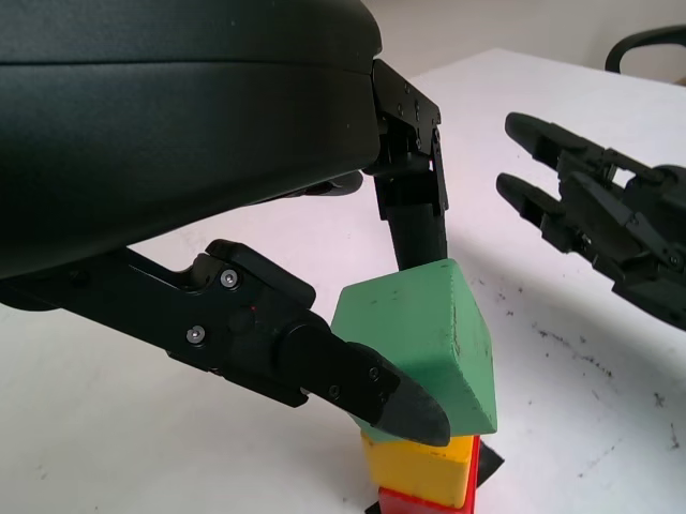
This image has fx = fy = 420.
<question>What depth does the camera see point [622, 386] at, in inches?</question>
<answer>10.6 inches or so.</answer>
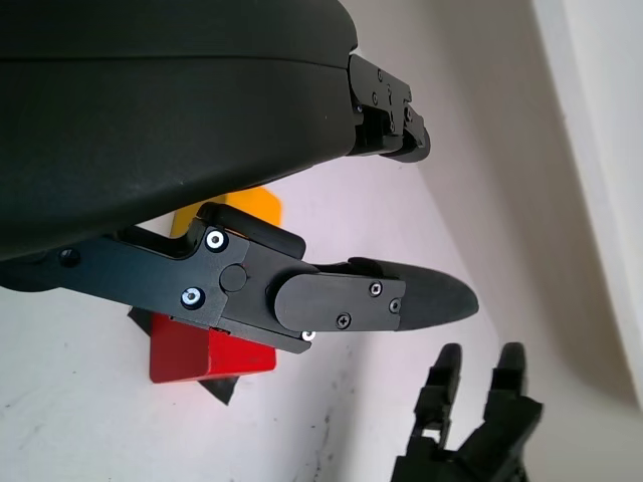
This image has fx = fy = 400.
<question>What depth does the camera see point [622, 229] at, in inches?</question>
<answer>21.2 inches or so.</answer>
